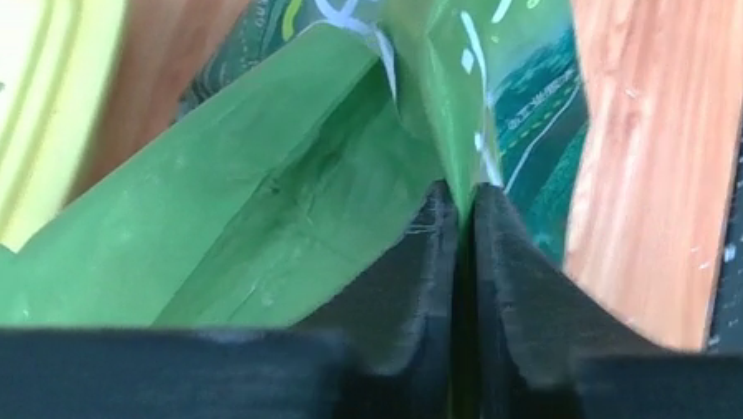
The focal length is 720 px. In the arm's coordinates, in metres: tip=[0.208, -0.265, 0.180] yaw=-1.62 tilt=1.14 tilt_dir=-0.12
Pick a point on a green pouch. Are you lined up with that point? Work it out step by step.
Green pouch: pixel (389, 80)
Where the gripper would land, going straight down: (402, 247)
Error right in the image ≈ -0.017 m
Error up in the image ≈ 0.025 m
Image right, in the arm's axes = (cos(yaw), sin(yaw)) = (cos(-1.62), sin(-1.62)) = (-0.049, -0.999)
Image up, in the arm's axes = (-sin(yaw), cos(yaw)) = (0.999, -0.049)
Move = error right × image right + error up × image up = -0.017 × (-0.049, -0.999) + 0.025 × (0.999, -0.049) = (0.026, 0.016) m
Target = tip + move = (0.208, -0.265) + (0.026, 0.016) = (0.234, -0.249) m
Distance to move = √(0.026² + 0.016²) = 0.031 m
Lined up (within 0.02 m)? 0.031 ≥ 0.02, so no
